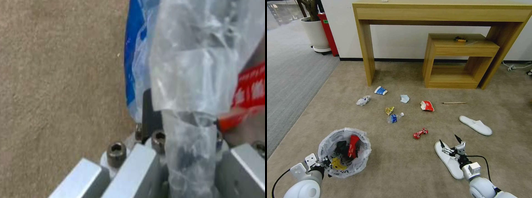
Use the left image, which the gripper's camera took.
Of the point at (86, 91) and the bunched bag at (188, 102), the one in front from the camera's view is the bunched bag at (188, 102).
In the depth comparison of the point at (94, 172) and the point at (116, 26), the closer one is the point at (94, 172).
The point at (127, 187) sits 76 mm from the camera.
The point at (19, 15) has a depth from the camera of 370 mm.
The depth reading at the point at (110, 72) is 372 mm.
